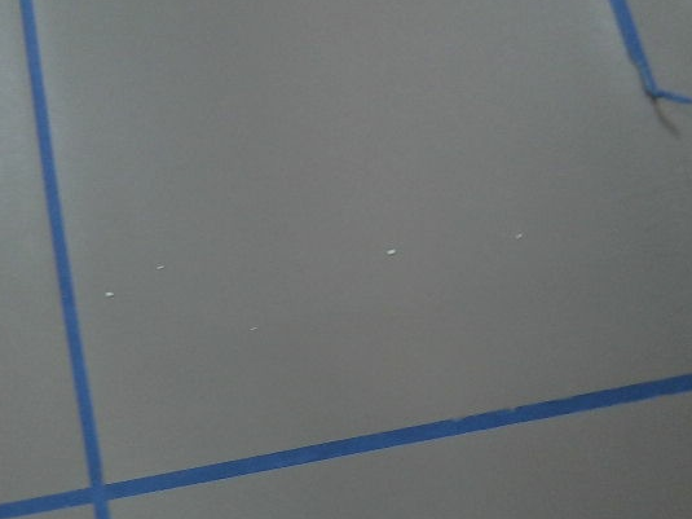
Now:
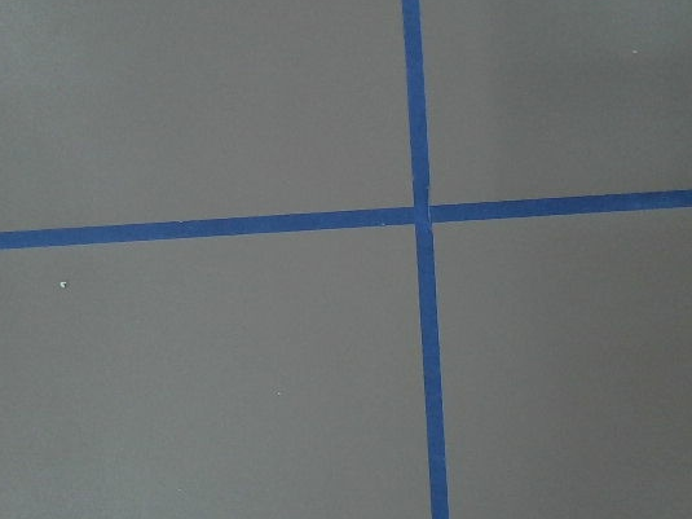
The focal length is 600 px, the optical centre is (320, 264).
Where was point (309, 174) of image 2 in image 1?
[5, 466]
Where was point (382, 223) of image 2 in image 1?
[66, 503]
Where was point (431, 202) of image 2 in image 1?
[105, 480]
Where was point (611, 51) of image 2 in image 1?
[239, 329]
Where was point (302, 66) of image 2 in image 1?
out of view
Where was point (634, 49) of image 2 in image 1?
[258, 325]
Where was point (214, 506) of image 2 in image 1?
out of view
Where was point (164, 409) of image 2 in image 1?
out of view
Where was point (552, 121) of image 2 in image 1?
[198, 396]
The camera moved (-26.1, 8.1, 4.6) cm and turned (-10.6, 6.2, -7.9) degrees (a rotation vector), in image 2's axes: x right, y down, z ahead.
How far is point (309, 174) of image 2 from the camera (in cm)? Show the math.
Same point in image 1: (5, 466)
Lens distortion: small
Without the rotation = (5, 466) rotated by (10.6, -6.2, 7.9) degrees = (-87, 308)
Parallax in x = -87 - 309 = -396 px
Pixels from centre = -87 - 320 = -407 px
Depth = (focal length × move right - pixels from centre × move ahead) / parallax = (600 × (-26.1) - (-407) × 4.6) / (-396) = (-15660 - (-1872.2)) / (-396) = -13787.8 / (-396) = 34.8 cm
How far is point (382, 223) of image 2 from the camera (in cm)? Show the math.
Same point in image 1: (66, 503)
Lens distortion: small
Without the rotation = (66, 503) rotated by (10.6, -6.2, 7.9) degrees = (-23, 351)
Parallax in x = -23 - 382 = -405 px
Pixels from centre = -23 - 320 = -343 px
Depth = (focal length × move right - pixels from centre × move ahead) / parallax = (600 × (-26.1) - (-343) × 4.6) / (-405) = (-15660 - (-1577.8)) / (-405) = -14082.2 / (-405) = 34.8 cm
